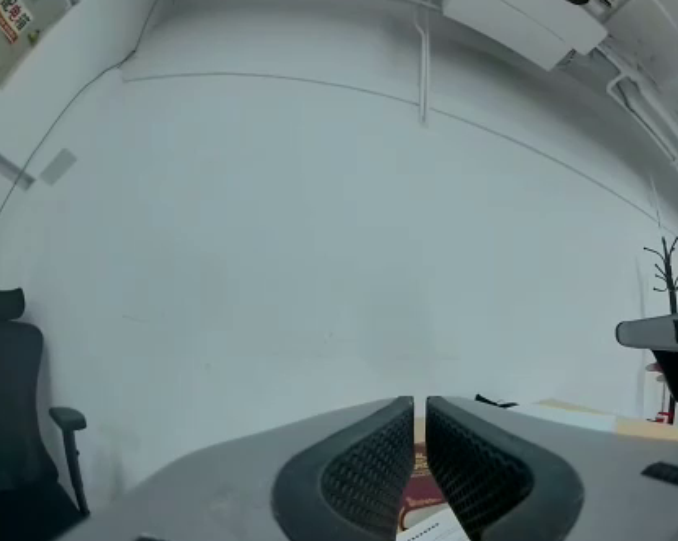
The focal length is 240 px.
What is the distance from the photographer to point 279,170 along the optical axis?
35.99 inches

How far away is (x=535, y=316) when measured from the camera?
2.776 ft

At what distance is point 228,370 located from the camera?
0.770 m

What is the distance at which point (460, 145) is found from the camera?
3.272 feet

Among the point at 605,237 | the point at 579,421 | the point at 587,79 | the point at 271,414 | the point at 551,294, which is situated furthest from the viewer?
the point at 587,79

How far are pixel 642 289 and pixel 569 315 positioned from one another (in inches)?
41.66

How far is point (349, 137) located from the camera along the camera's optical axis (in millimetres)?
960

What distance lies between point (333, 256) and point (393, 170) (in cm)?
43.3

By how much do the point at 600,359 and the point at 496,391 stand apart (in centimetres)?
79.6

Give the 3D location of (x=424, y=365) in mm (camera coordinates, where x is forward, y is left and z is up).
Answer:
(794, -288, -340)

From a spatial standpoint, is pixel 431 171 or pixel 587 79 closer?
pixel 431 171

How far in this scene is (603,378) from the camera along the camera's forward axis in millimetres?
786

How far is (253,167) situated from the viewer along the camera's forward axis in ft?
2.992

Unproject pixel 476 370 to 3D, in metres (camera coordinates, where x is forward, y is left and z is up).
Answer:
(0.794, -0.506, -0.392)

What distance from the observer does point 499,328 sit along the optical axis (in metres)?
0.830

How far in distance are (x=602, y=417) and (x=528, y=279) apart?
2.204 ft

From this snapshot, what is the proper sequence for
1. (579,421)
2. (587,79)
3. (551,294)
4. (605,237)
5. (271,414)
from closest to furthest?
(579,421)
(271,414)
(551,294)
(605,237)
(587,79)

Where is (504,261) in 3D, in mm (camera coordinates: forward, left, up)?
(890, -696, 43)

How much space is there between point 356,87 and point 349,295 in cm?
95.9

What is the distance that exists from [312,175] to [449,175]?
1.882ft

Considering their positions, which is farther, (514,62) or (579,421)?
(514,62)

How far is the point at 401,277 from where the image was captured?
854 millimetres

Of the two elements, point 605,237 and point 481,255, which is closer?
point 481,255
